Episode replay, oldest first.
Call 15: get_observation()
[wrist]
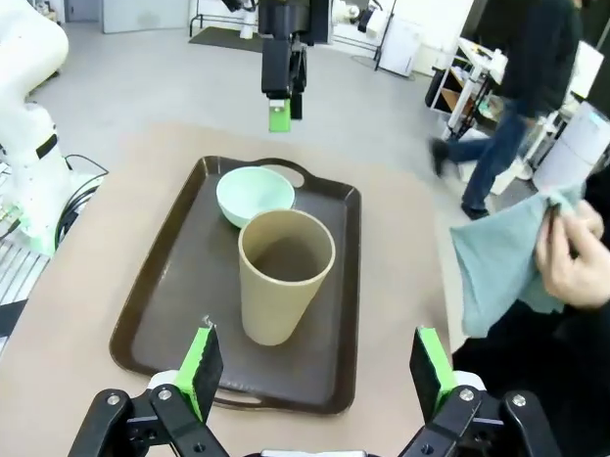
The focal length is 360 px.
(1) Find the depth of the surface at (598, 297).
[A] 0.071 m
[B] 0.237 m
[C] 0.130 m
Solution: [B] 0.237 m
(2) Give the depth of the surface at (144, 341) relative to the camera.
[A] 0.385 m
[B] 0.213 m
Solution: [A] 0.385 m
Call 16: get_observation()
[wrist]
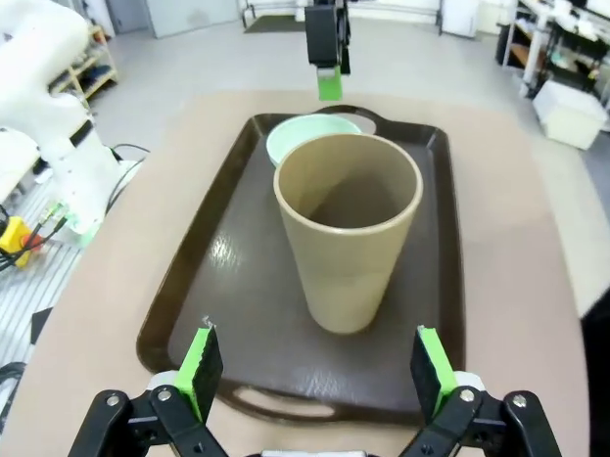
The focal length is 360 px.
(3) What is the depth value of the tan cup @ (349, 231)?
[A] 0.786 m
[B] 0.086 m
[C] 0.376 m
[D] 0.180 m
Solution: [D] 0.180 m
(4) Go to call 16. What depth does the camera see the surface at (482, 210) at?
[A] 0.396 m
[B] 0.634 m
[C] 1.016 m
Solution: [A] 0.396 m
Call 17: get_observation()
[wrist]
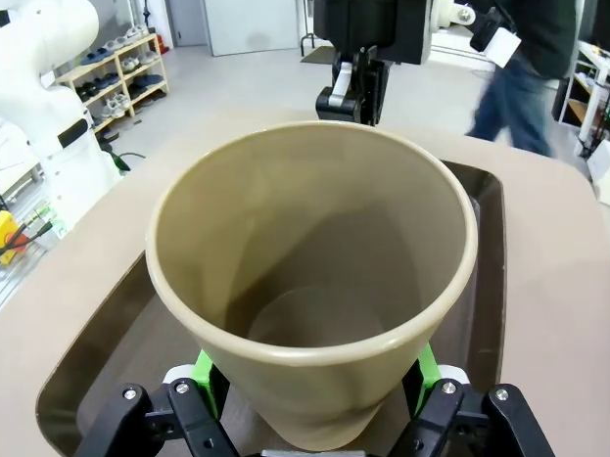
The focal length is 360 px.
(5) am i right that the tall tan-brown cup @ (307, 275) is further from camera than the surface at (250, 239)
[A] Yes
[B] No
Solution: [A] Yes
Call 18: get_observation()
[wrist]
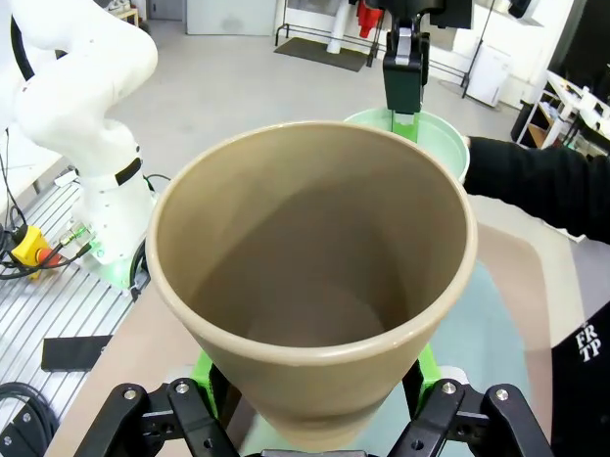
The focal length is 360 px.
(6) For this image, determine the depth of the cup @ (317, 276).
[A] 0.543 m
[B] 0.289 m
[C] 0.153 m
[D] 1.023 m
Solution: [C] 0.153 m
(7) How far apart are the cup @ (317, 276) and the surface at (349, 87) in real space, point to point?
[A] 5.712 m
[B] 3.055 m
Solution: [B] 3.055 m
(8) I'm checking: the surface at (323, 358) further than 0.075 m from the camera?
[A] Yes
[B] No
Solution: [B] No
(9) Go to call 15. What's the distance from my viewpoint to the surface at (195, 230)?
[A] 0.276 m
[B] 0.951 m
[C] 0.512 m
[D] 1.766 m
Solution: [C] 0.512 m
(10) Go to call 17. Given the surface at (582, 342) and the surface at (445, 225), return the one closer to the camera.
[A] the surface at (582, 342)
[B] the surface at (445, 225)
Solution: [B] the surface at (445, 225)
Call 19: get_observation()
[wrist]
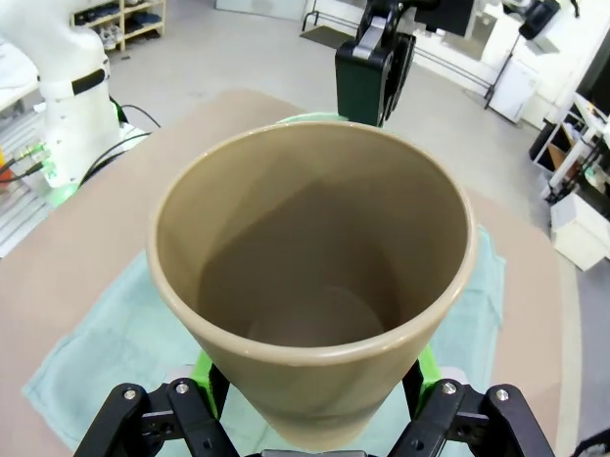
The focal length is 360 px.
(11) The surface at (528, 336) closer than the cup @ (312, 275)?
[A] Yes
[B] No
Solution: [B] No
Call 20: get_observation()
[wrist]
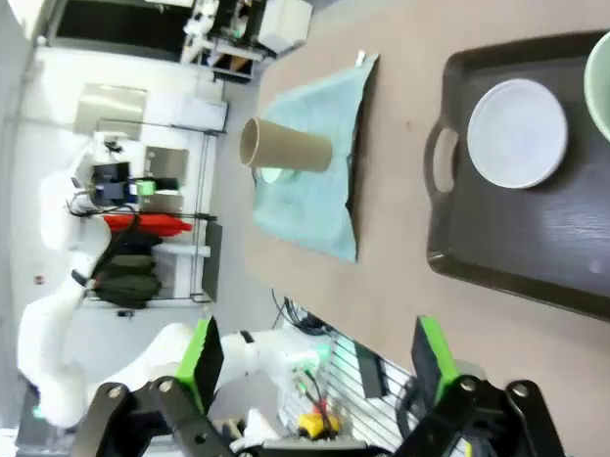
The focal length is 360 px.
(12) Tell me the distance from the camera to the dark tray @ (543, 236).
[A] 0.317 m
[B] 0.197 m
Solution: [A] 0.317 m
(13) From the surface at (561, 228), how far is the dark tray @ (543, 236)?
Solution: 0.023 m
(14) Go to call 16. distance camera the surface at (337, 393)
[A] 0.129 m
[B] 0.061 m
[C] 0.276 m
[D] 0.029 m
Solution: [C] 0.276 m
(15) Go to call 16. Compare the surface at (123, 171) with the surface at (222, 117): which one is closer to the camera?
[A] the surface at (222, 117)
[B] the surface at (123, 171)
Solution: [A] the surface at (222, 117)
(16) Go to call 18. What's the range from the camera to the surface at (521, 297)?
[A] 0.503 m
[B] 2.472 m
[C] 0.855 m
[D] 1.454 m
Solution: [A] 0.503 m
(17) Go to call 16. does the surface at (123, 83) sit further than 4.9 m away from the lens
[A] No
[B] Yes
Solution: [A] No
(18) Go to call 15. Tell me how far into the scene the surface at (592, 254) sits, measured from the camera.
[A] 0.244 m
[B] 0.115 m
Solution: [A] 0.244 m
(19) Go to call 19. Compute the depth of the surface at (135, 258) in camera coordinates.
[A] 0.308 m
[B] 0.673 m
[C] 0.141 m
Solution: [A] 0.308 m
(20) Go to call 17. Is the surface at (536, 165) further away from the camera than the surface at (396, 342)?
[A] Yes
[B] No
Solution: [A] Yes
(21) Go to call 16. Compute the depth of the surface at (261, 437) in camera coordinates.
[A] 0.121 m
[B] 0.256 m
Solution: [B] 0.256 m
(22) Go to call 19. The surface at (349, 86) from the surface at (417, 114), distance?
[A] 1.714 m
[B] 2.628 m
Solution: [B] 2.628 m
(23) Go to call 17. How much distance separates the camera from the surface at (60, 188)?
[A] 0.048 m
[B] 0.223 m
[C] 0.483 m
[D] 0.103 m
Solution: [C] 0.483 m
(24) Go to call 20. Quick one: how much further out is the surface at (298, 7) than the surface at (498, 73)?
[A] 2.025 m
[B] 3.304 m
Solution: [A] 2.025 m
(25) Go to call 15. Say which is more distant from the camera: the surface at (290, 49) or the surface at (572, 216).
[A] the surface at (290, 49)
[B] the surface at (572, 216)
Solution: [A] the surface at (290, 49)
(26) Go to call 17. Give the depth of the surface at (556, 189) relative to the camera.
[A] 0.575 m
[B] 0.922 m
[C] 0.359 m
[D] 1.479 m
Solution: [C] 0.359 m
